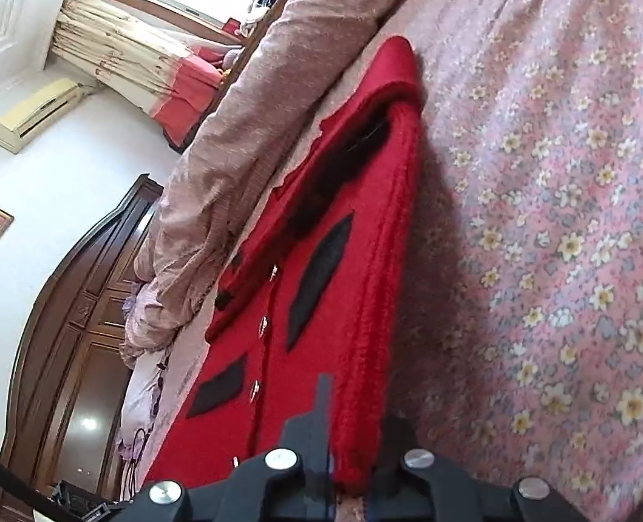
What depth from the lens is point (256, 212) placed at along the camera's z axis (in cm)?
71.4

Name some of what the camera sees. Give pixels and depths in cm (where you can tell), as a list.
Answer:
- wall-mounted air conditioner (36, 114)
- dark carved wooden headboard (78, 325): 146.1 cm

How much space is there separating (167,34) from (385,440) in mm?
3028

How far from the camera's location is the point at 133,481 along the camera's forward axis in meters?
0.828

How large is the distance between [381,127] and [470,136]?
9.7cm

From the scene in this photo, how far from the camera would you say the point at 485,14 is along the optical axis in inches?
9.46

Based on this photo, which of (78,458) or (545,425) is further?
(78,458)

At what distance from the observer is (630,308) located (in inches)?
3.46

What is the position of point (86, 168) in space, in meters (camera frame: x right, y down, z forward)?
(-1.541, -0.632, 2.039)

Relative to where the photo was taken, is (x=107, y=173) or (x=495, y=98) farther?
(x=107, y=173)

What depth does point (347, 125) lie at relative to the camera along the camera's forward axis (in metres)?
0.298

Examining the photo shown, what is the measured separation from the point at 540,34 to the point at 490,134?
0.073m

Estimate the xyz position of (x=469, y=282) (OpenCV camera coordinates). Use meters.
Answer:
(0.069, 0.009, 0.164)

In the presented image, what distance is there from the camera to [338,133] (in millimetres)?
310

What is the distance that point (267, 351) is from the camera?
1.005ft

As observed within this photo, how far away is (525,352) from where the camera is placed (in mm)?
122

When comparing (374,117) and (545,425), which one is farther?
(374,117)

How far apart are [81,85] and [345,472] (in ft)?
10.897
